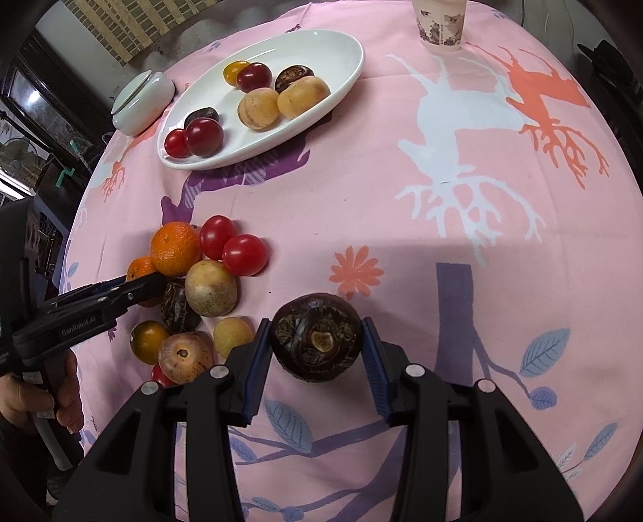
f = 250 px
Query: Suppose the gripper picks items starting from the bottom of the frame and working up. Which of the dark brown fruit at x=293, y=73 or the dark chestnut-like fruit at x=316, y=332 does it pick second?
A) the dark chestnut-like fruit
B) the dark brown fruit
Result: B
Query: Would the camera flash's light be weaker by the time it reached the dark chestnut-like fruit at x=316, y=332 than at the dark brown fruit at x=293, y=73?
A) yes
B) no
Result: B
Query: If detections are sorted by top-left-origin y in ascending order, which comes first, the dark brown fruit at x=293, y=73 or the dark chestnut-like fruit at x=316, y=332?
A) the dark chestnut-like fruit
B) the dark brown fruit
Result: B
